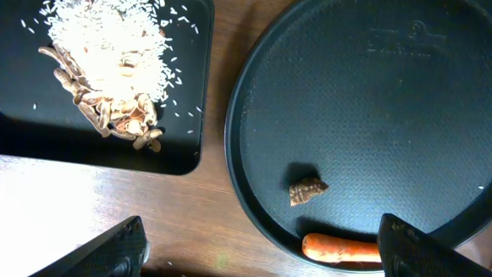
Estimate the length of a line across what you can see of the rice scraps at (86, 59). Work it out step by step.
Physical size ~ 13.6 cm
Edges: (39, 51), (172, 74)
Apparent size = sqrt((172 - 39)**2 + (74 - 51)**2) = 135 px
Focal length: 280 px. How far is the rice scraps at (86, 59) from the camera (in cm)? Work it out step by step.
Distance from the camera = focal length * physical size / apparent size = 280 * 13.6 / 135 = 28.2 cm
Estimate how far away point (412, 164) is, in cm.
33.6
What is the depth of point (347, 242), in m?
0.352
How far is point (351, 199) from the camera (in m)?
0.348
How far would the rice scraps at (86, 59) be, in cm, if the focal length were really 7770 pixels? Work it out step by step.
Distance from the camera = focal length * physical size / apparent size = 7770 * 13.6 / 135 = 782.8 cm
